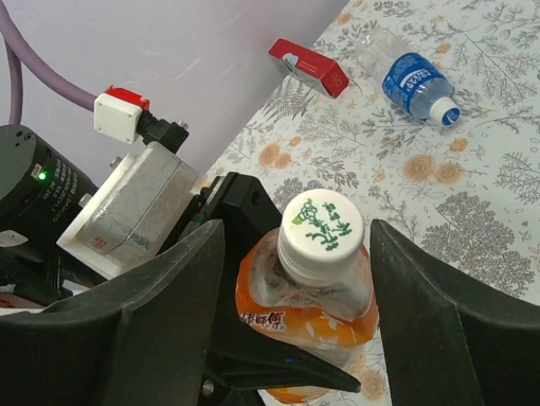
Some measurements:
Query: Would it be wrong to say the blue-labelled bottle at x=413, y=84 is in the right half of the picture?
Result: No.
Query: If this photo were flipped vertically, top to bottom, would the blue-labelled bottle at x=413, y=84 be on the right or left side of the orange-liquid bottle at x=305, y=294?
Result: Right.
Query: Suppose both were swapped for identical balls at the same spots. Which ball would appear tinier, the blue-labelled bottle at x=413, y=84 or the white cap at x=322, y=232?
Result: The blue-labelled bottle.
